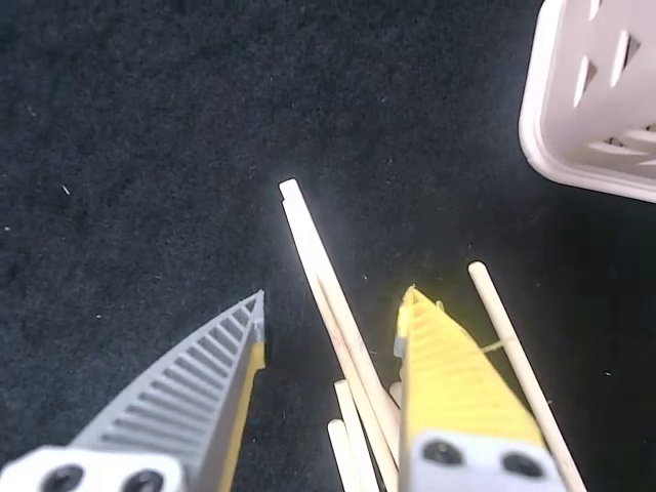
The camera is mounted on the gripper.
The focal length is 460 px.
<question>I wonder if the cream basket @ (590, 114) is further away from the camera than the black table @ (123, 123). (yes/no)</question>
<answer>no</answer>
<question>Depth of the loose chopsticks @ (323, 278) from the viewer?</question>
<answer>Maybe 6.4in.</answer>
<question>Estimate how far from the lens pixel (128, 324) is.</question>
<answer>6.3in or so.</answer>
